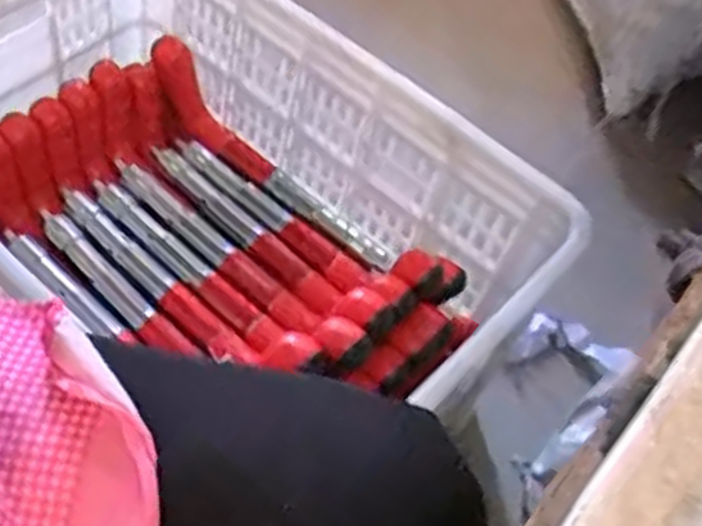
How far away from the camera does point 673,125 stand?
1.14m

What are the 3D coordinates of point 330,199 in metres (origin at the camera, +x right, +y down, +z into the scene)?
(-0.023, -0.064, 0.895)

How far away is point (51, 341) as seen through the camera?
0.38 meters

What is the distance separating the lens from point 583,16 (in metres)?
1.24

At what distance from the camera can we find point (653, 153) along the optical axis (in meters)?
1.15

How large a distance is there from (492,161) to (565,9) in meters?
0.67

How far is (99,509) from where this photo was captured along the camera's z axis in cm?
35.2

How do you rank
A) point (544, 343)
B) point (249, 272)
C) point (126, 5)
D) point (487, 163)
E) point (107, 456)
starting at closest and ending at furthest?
point (107, 456) < point (487, 163) < point (249, 272) < point (126, 5) < point (544, 343)

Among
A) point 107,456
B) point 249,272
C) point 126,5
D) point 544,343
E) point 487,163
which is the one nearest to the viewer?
point 107,456

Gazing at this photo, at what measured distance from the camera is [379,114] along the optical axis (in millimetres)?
782

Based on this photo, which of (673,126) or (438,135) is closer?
(438,135)

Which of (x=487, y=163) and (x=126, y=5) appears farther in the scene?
(x=126, y=5)

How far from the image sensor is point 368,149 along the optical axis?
81.8cm

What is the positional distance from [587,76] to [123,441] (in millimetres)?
1023

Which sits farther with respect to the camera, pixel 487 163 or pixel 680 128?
pixel 680 128

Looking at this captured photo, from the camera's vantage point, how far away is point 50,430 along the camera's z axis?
366 millimetres

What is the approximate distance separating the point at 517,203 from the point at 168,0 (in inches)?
16.49

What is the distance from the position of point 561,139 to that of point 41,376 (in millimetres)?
1068

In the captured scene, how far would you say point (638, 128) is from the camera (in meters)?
1.17

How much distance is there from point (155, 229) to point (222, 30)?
210mm

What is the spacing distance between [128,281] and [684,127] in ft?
2.34

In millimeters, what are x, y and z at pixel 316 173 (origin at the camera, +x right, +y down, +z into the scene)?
(-36, -89, 886)

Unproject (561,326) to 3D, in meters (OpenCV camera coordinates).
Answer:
(0.223, 0.068, 0.993)
